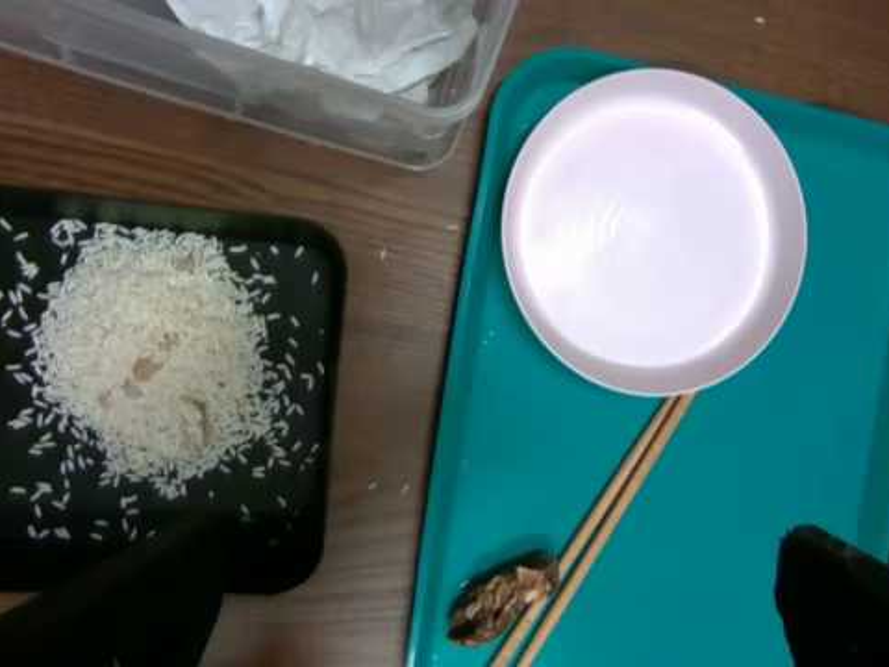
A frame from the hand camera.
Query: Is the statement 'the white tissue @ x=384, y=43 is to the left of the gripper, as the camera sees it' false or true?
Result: True
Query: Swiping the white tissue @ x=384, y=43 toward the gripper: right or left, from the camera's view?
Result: Right
